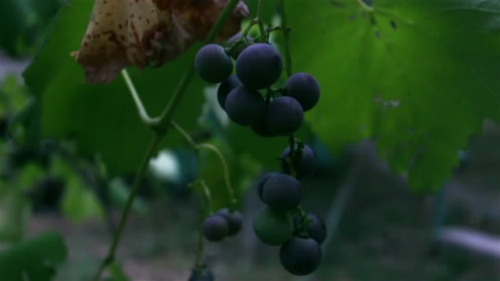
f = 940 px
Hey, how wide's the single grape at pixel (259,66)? 0.6 inches
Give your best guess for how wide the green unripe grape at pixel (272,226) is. 0.5 inches
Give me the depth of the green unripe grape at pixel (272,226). 12.0 inches
